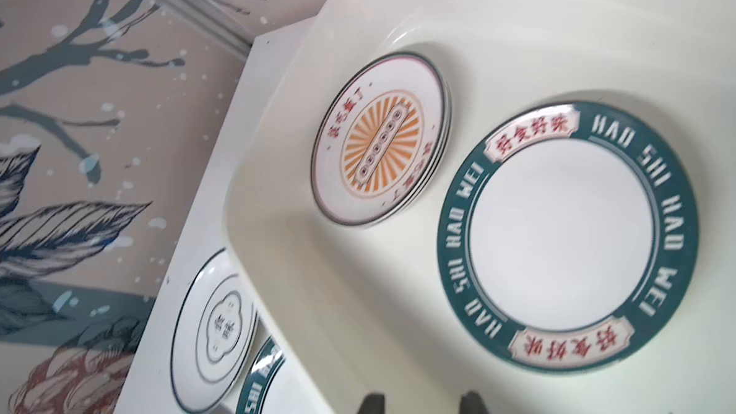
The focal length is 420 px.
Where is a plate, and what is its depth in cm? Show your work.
Location: (569, 231)
Endpoints: (542, 106), (592, 367)
Size in the image = √((592 − 542)² + (367 − 106)²) = 266 px
Real size ≈ 17.6 cm
Distance = focal length × real size ÷ size in the image = 420 × 17.6 ÷ 266 = 27.8 cm
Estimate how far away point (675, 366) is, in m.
0.233
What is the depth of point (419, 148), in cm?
39.0
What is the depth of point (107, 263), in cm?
66.3
